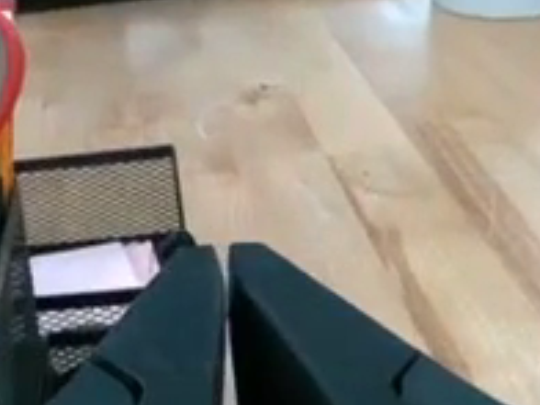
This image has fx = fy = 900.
[INFO] distance from camera to the spot at <442, 301>: 37.5 centimetres
[INFO] the spot at <395, 348> z distance from camera: 8.0 centimetres
[INFO] the spot at <4, 61> z-depth: 24.3 centimetres
[INFO] straight-line distance the spot at <4, 61> to the spot at <221, 26>: 42.7 centimetres
[INFO] estimated 3D distance, the spot at <395, 348> to the spot at <331, 265>: 31.8 centimetres
[INFO] the spot at <331, 265> or the spot at <387, 73> in front: the spot at <331, 265>
[INFO] the spot at <511, 210> distance from lens: 43.0 centimetres
